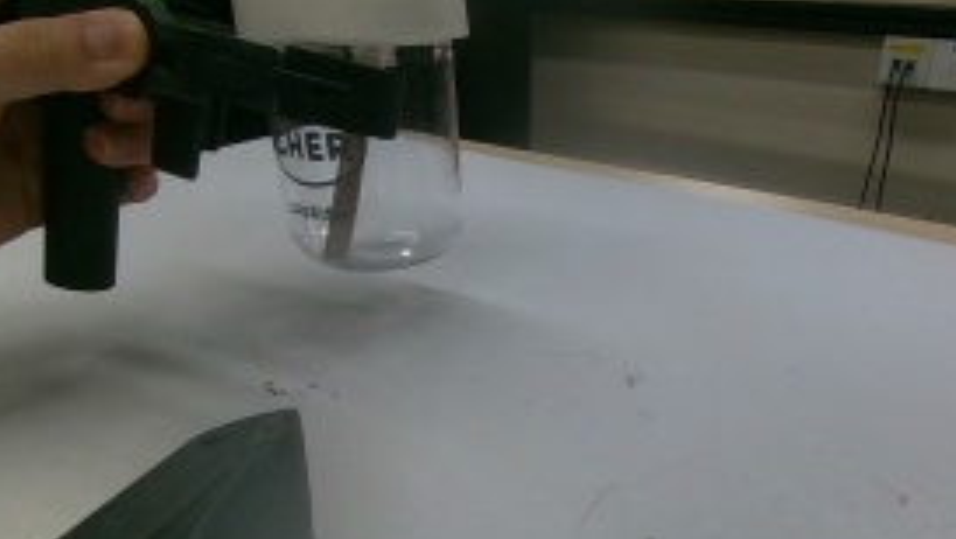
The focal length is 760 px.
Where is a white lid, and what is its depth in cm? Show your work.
Pixel: (397, 8)
Edge pixels: (232, 7), (463, 7)
Size in the image = 463 - 232 = 231 px
Actual size ≈ 7.8 cm
Distance from the camera = focal length · actual size / size in the image = 760 · 7.8 / 231 = 25.7 cm
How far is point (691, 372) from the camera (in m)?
0.288
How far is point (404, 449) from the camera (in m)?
0.245
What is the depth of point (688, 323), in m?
0.324
